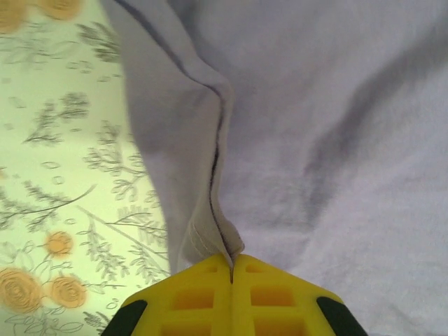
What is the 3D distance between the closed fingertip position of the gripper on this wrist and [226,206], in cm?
8.4

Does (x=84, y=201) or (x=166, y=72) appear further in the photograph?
(x=84, y=201)

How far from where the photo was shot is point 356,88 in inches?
6.22

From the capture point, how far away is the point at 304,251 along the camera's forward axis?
17.8cm

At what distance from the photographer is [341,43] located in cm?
15.4

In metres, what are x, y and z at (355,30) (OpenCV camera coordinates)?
(0.073, -0.078, 0.153)

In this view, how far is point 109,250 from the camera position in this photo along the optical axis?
0.19 metres

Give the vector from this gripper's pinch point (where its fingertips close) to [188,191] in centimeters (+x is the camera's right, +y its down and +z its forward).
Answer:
(-2.6, -1.9, 7.9)

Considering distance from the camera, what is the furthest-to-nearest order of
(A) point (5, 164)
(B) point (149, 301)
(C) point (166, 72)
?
(A) point (5, 164) > (C) point (166, 72) > (B) point (149, 301)

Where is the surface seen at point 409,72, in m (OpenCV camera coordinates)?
(0.104, -0.055, 0.154)

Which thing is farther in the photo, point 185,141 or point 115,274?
point 115,274

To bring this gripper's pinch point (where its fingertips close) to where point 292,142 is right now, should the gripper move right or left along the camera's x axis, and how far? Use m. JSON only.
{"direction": "right", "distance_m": 0.039}

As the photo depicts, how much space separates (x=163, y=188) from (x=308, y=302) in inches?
5.27

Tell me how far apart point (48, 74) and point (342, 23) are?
0.18m

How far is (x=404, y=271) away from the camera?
0.582 feet

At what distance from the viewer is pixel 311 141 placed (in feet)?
0.55

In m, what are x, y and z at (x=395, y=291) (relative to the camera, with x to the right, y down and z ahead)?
(0.113, 0.082, 0.180)

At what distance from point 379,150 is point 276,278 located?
0.12 metres

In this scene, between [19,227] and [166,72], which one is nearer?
[166,72]

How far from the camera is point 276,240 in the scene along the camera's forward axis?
17.7 centimetres

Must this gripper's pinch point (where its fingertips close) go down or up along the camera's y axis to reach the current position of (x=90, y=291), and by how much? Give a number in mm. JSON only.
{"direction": "down", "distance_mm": 58}

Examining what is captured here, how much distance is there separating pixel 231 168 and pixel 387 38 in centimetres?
11.7

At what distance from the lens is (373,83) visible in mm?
156

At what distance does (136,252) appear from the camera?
192 mm

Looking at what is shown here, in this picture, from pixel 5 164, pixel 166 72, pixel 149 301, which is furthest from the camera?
pixel 5 164

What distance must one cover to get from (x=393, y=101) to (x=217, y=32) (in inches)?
4.32
